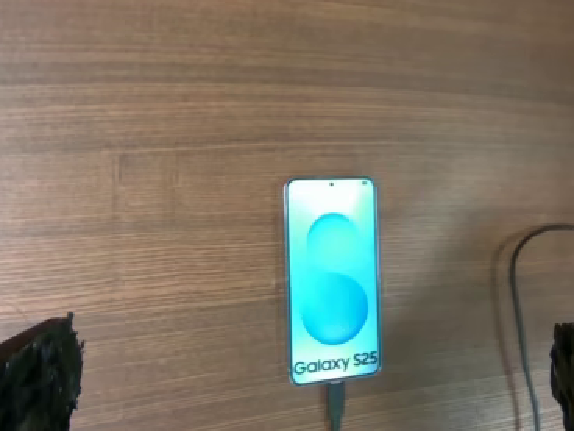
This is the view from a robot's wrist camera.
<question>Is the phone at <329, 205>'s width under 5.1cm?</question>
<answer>no</answer>
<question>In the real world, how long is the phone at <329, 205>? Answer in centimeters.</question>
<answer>The span of the phone at <329, 205> along its longest direction is 14.4cm.</answer>
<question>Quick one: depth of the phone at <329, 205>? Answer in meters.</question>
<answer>In this image, the depth of the phone at <329, 205> is roughly 0.369m.</answer>
